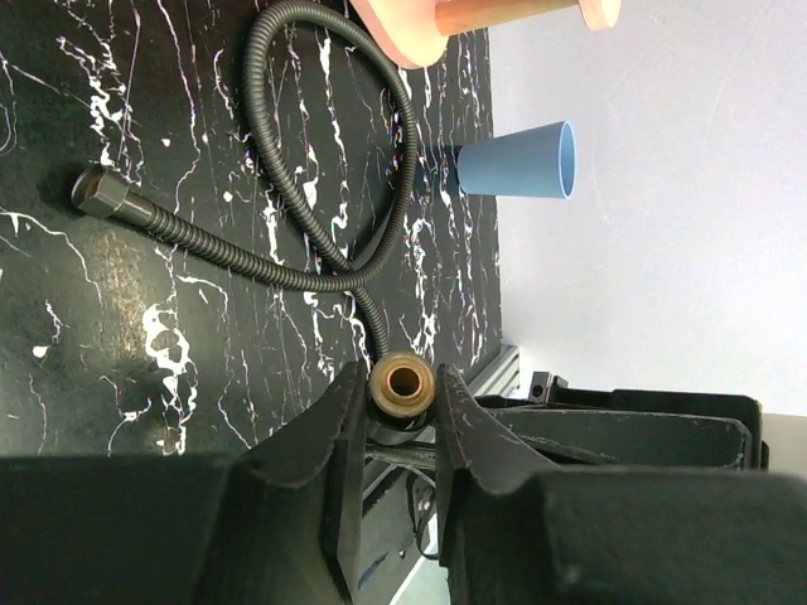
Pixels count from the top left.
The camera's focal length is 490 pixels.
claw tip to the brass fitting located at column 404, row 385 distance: 12 millimetres
